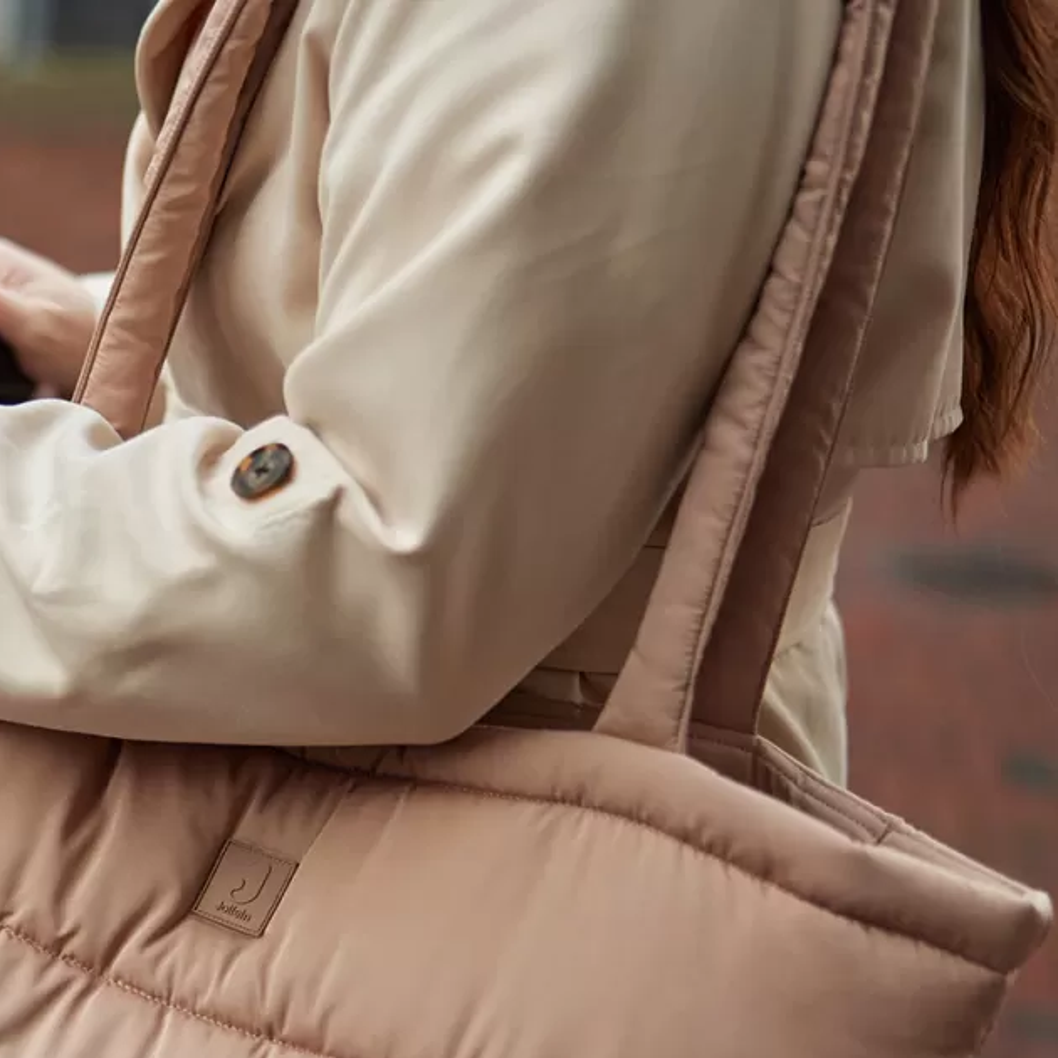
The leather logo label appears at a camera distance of 40 in.
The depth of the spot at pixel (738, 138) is 35 in.
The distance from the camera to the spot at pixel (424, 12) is 35 in.
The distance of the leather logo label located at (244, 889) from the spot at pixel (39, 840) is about 3 in.
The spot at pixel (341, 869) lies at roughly 39 in from the camera.
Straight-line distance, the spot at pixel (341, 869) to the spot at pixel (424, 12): 11 in.
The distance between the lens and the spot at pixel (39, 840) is 40 in.
